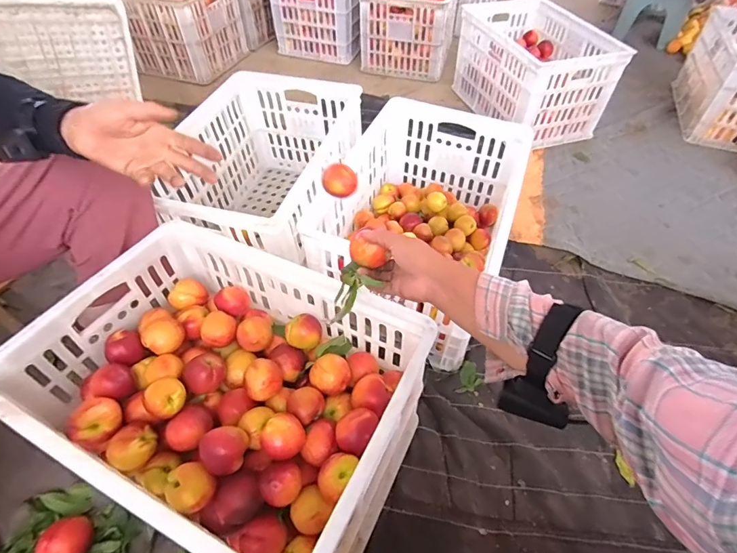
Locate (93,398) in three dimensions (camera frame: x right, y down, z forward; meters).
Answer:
(-0.384, 0.169, 0.598)

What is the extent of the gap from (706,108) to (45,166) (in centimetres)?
174.0

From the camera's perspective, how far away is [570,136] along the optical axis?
4.367 ft

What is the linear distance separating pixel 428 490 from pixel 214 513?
33.9cm

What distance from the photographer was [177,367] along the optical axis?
0.64 meters

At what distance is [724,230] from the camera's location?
3.651 ft

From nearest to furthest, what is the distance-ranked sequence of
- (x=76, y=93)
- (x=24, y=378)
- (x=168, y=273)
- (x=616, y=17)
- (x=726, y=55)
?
(x=24, y=378)
(x=168, y=273)
(x=76, y=93)
(x=726, y=55)
(x=616, y=17)

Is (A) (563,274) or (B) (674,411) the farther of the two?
(A) (563,274)

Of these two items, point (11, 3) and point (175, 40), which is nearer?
point (11, 3)

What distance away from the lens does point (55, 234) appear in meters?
0.68

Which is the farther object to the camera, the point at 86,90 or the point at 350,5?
the point at 350,5

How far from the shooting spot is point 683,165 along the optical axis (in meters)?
1.24

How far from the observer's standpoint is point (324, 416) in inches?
24.66

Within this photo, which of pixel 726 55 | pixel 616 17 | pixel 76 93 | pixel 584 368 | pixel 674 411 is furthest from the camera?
pixel 616 17

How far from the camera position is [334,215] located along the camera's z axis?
82.0 cm

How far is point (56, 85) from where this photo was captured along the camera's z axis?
3.051 ft

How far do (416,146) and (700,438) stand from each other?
2.965 feet

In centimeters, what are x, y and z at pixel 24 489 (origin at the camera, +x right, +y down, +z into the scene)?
(-56.8, 35.1, 72.2)

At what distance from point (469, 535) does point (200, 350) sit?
530 millimetres

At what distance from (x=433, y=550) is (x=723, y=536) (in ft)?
1.81

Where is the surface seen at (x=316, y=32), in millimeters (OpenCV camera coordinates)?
(-202, -966, 1566)

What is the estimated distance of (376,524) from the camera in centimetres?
66.8

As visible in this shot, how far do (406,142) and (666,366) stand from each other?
2.793 ft
